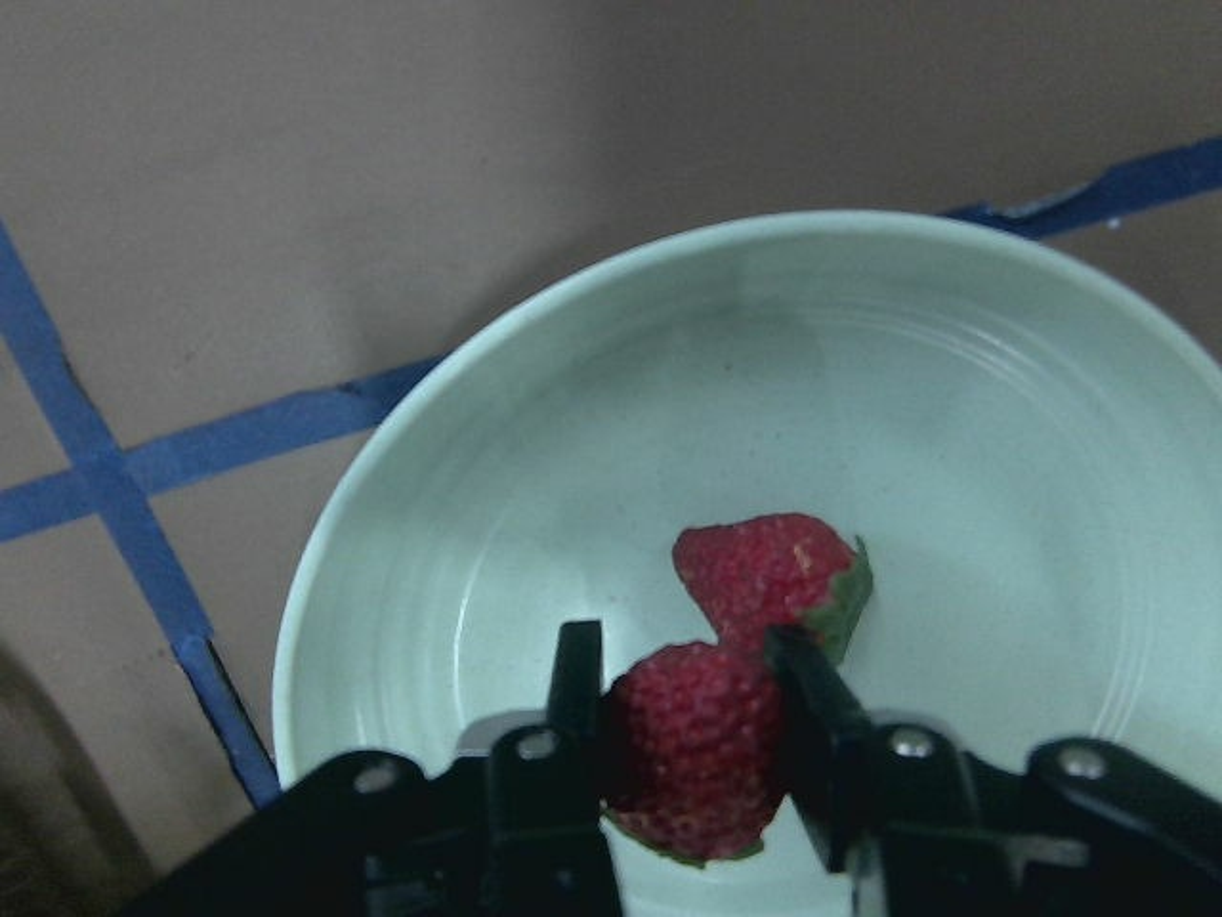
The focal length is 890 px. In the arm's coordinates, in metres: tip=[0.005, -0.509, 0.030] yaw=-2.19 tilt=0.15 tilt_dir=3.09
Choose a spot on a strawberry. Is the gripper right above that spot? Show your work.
Strawberry: at (783, 568)
Spot straight below the gripper: (690, 672)
Error right in the image ≈ 0.017 m
Error up in the image ≈ 0.018 m
Image right, in the arm's axes = (cos(yaw), sin(yaw)) = (cos(-2.19), sin(-2.19)) = (-0.580, -0.814)
Image up, in the arm's axes = (-sin(yaw), cos(yaw)) = (0.814, -0.580)
Move = error right × image right + error up × image up = 0.017 × (-0.580, -0.814) + 0.018 × (0.814, -0.580) = (0.005, -0.024) m
Target = tip + move = (0.005, -0.509) + (0.005, -0.024) = (0.010, -0.533) m
Distance to move = √(0.005² + (-0.024)²) = 0.025 m
Lined up (within 0.02 m)? 0.025 ≥ 0.02, so no
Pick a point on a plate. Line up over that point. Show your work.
Plate: at (930, 383)
Spot straight below the gripper: (690, 672)
Error right in the image ≈ 0.047 m
Error up in the image ≈ 0.046 m
Image right, in the arm's axes = (cos(yaw), sin(yaw)) = (cos(-2.19), sin(-2.19)) = (-0.580, -0.814)
Image up, in the arm's axes = (-sin(yaw), cos(yaw)) = (0.814, -0.580)
Move = error right × image right + error up × image up = 0.047 × (-0.580, -0.814) + 0.046 × (0.814, -0.580) = (0.010, -0.065) m
Target = tip + move = (0.005, -0.509) + (0.010, -0.065) = (0.015, -0.574) m
Distance to move = √(0.010² + (-0.065)²) = 0.066 m
Lined up before moving (within 0.02 m)? 0.066 ≥ 0.02, so no
